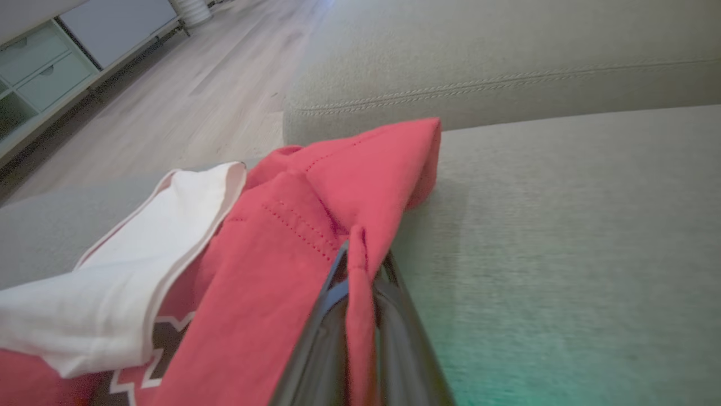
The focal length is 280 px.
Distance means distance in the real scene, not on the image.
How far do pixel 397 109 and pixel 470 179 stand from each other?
20.2 cm

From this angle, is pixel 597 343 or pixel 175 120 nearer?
pixel 597 343

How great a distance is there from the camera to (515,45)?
0.285m

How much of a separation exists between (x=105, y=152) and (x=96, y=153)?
77mm

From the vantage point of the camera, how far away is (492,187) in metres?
0.145

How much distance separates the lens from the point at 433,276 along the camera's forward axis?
0.388 ft

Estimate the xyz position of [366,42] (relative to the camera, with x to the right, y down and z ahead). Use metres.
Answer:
(0.007, -0.237, 0.355)

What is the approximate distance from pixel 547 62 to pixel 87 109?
2.595 meters

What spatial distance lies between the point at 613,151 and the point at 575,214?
0.058 metres

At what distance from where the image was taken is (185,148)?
42.33 inches

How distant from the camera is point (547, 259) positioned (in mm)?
112

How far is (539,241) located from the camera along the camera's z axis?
118 millimetres

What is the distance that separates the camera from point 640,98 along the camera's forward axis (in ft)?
0.886

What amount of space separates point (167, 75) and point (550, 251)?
2307 millimetres

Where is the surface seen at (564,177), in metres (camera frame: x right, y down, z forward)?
(0.104, -0.024, 0.140)

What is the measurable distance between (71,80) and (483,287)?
7.699 ft

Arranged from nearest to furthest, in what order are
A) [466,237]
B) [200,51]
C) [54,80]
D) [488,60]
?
[466,237]
[488,60]
[54,80]
[200,51]

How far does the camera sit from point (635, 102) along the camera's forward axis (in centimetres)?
27.3

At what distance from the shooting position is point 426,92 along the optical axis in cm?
30.8

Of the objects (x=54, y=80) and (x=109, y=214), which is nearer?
(x=109, y=214)

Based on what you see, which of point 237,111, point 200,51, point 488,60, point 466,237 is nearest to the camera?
point 466,237

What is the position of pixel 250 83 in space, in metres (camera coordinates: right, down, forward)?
(-0.523, -0.675, 1.302)
